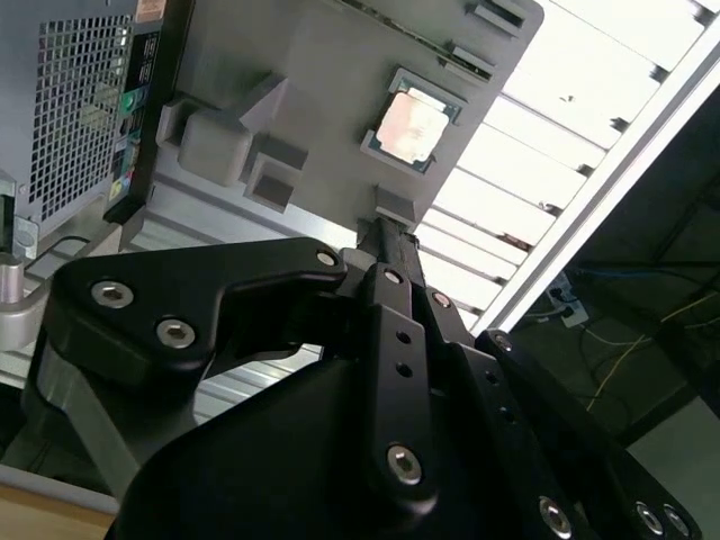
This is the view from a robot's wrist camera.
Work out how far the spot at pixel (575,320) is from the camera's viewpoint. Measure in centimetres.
139.1 cm

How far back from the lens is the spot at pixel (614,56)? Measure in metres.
0.312 m

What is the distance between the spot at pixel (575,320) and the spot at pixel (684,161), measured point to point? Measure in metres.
0.532 m

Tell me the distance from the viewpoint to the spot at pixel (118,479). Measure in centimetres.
6.3 cm

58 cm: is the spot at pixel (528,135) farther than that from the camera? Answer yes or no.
no

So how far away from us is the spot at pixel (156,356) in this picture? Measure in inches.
2.6 in

